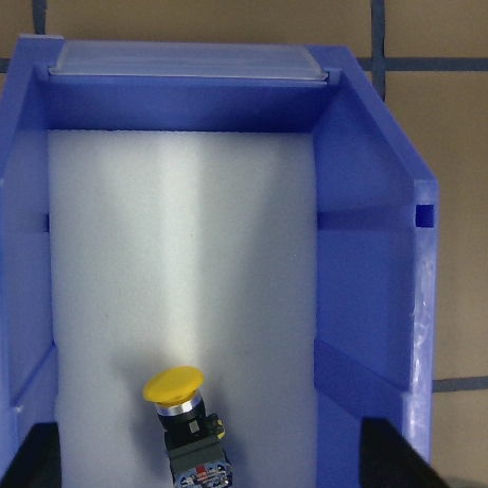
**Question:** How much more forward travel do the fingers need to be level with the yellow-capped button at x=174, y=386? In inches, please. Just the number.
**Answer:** 5.4

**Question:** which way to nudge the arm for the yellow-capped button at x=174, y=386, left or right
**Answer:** left

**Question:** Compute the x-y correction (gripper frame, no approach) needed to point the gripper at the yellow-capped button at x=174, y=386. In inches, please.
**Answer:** left by 0.4, down by 1.5

